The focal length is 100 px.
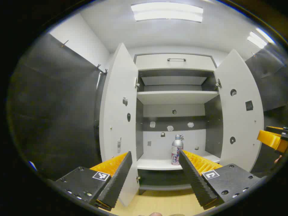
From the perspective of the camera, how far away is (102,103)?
0.219 m

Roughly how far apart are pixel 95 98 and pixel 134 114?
32.44 inches

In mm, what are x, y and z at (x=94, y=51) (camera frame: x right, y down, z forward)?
(-1009, -1244, 1359)

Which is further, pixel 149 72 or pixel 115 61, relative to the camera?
pixel 149 72

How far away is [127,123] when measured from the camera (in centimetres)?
35.2

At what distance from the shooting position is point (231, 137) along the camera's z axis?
0.271 metres

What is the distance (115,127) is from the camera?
0.859ft

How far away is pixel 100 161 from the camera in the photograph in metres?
0.859

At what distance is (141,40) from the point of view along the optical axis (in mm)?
1475

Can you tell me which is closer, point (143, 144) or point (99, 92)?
point (143, 144)

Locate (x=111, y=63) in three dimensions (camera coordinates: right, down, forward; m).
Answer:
(-0.103, -0.151, 0.249)

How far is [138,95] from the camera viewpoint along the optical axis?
515 mm

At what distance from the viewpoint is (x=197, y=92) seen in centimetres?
44.5

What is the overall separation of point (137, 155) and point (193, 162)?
48.2 cm

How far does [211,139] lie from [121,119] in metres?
0.570

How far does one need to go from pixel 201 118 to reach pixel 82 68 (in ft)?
4.344

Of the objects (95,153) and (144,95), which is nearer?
(144,95)
